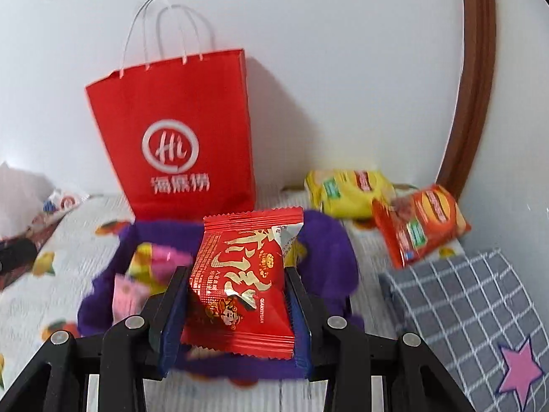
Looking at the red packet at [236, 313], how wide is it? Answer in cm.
4.0 centimetres

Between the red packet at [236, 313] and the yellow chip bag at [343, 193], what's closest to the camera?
The red packet

